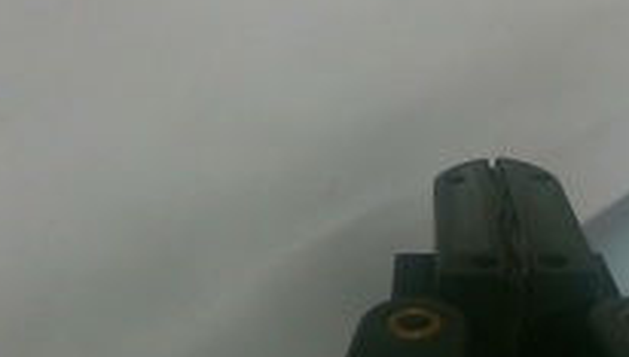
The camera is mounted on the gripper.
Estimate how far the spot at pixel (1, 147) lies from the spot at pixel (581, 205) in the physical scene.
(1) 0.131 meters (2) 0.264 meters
1

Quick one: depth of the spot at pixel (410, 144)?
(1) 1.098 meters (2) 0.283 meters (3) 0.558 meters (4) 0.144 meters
4

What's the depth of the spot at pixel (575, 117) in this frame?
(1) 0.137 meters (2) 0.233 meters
1

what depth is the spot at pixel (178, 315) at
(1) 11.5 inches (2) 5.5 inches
2

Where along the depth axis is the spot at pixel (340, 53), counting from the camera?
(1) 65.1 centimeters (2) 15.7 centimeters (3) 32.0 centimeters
2

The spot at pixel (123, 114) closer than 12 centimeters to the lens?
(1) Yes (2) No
2

